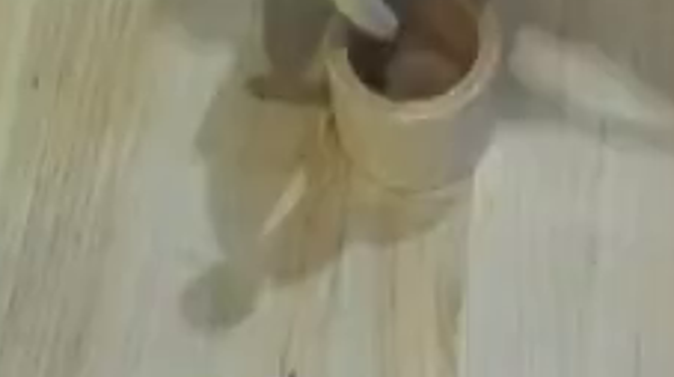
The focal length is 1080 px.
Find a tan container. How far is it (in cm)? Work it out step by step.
Location: (446, 34)
Edges: (335, 98), (493, 75)
Apparent size = √((493 - 335)² + (98 - 75)²) = 160 px
Physical size ≈ 5.2 cm
Depth = focal length × physical size / apparent size = 1080 × 5.2 / 160 = 35.1 cm
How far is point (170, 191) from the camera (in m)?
0.414
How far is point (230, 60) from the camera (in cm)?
42.8
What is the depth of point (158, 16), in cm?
43.7
